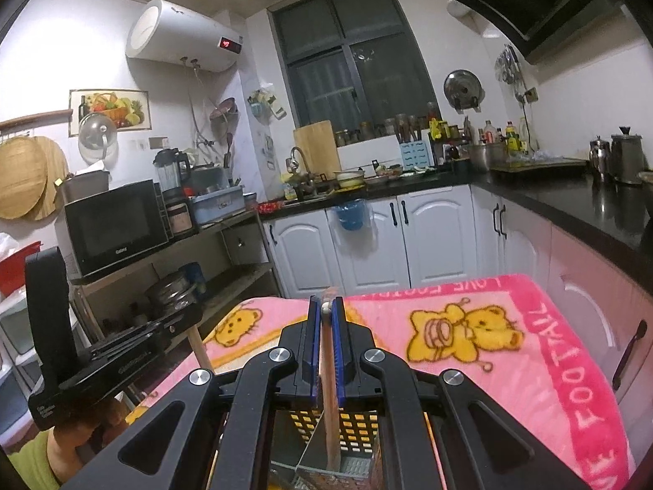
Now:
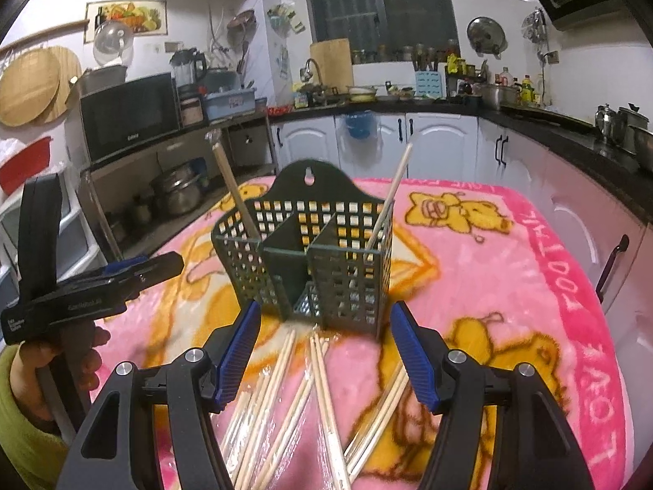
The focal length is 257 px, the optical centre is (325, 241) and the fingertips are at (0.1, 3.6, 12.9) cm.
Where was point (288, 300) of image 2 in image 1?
[285, 478]
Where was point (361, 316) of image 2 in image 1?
out of view
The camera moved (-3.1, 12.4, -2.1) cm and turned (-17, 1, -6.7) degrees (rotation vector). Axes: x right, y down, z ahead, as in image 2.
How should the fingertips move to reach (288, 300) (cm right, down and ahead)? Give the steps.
Match in image 1: (285, 478)
Lens distortion: too large to triangulate
Depth: about 26.9 cm
Right of the camera: about -4.0 cm
Down from the camera: about 6.3 cm
From the fingertips = (right, down, depth) - fingertips = (-4.0, 6.3, 26.9) - (0.1, 3.6, 12.9) = (-4.1, 2.7, 14.0) cm
If I closed now, would that point be between the fingertips? no
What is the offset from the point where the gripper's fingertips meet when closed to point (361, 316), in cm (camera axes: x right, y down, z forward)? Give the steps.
Match in image 1: out of view, so can't triangulate
Depth: about 23.7 cm
Right of the camera: about 3.5 cm
Down from the camera: about 7.1 cm
From the fingertips = (right, down, depth) - fingertips = (3.5, 7.1, 23.7) - (0.1, 3.6, 12.9) = (3.4, 3.5, 10.8) cm
If I closed now, would that point be between the fingertips? no
